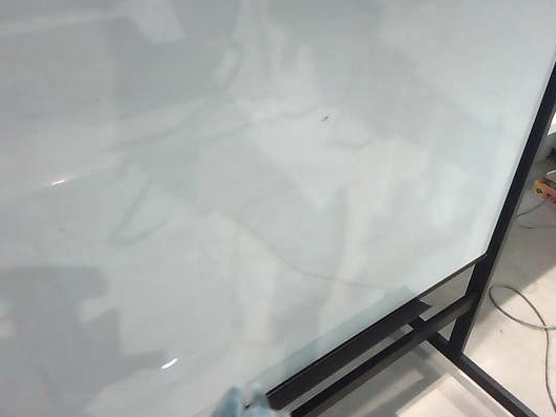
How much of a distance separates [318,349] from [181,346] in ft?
0.947

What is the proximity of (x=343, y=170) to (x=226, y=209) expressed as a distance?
0.576 ft

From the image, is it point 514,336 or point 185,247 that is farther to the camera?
point 514,336

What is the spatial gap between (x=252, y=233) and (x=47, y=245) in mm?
224

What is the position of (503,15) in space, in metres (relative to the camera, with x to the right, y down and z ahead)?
(0.319, -0.273, 0.673)

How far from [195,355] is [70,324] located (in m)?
0.183

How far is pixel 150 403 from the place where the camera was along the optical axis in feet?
1.981

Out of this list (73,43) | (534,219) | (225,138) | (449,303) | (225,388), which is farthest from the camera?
(534,219)

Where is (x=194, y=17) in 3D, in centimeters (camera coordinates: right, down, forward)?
(-7.1, -16.3, 41.5)

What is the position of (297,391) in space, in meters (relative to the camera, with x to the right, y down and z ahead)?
(0.032, 0.300, 0.782)

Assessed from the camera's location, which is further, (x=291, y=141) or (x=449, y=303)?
(x=449, y=303)

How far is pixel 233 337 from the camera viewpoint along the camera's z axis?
0.646 m

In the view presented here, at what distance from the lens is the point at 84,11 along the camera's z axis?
36.6cm

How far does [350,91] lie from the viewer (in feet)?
1.847

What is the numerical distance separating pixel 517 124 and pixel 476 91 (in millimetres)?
181

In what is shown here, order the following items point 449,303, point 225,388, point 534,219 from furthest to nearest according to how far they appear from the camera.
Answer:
1. point 534,219
2. point 449,303
3. point 225,388

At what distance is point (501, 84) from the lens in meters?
0.754

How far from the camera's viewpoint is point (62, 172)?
0.409 m

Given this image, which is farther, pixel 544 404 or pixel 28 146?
pixel 544 404

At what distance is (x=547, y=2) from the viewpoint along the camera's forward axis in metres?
0.722

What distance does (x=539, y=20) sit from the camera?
0.732 m

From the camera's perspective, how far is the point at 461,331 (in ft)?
4.341

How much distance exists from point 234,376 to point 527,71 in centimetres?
67.0
